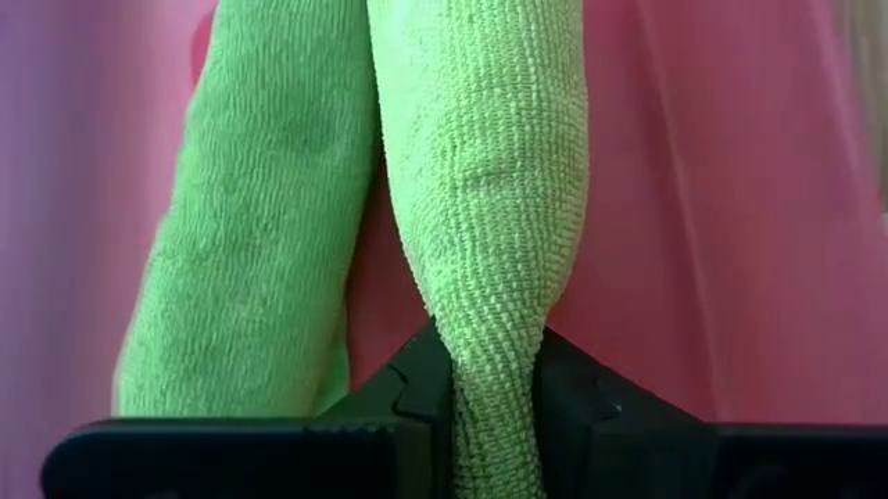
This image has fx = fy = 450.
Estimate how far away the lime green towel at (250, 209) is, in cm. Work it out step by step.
Real size ≈ 4.8 cm
Endpoints: (171, 200), (359, 222)
Size in pixels = √((359 - 171)² + (222 - 200)²) = 189 px
Distance from the camera = focal length · real size / size in pixels = 450 · 4.8 / 189 = 11.4 cm
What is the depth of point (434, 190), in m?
0.082
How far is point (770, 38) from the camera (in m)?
0.120
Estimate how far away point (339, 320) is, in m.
0.125
